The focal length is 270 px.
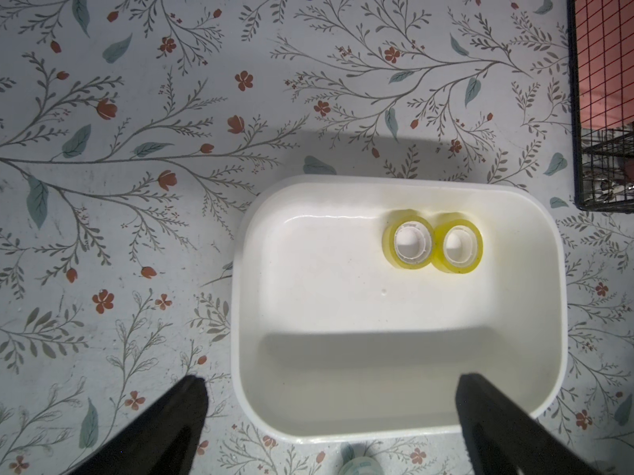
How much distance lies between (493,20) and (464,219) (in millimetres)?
216

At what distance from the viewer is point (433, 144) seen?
0.870 ft

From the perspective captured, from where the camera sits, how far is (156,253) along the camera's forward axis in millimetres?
233

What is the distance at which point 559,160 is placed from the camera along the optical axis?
0.913ft

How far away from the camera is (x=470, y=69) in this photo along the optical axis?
0.901 feet

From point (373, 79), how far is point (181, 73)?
178 mm

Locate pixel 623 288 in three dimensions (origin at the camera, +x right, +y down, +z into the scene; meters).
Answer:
(0.335, 0.052, 0.277)

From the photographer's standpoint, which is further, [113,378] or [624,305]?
[624,305]

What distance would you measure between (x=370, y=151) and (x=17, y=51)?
0.309 metres

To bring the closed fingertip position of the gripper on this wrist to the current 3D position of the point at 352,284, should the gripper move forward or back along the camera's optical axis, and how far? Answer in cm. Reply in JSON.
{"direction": "forward", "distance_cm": 14.9}

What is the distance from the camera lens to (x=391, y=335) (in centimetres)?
24.4

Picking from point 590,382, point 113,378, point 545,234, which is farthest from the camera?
point 590,382

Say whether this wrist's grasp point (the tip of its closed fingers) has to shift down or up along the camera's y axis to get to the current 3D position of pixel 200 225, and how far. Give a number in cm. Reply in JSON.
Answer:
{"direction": "up", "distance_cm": 6.0}

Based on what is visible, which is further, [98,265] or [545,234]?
[98,265]

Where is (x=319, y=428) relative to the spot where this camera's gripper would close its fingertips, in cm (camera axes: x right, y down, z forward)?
(-0.2, 6.9, 8.3)

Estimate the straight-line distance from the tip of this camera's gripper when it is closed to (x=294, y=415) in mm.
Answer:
119

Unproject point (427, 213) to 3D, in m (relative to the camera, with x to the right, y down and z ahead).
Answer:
(0.104, -0.021, 0.247)

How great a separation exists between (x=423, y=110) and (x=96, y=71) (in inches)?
11.78

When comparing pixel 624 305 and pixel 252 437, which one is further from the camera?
pixel 624 305

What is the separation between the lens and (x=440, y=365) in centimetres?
24.5

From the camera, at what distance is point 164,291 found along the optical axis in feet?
0.761

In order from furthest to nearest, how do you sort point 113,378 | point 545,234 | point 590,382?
point 590,382
point 113,378
point 545,234

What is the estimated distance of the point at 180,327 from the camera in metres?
0.231

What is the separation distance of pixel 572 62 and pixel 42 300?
55.6 cm

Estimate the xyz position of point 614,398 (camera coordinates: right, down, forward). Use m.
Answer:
(0.313, 0.159, 0.267)

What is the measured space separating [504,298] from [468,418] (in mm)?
204

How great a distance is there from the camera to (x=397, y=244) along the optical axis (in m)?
0.247
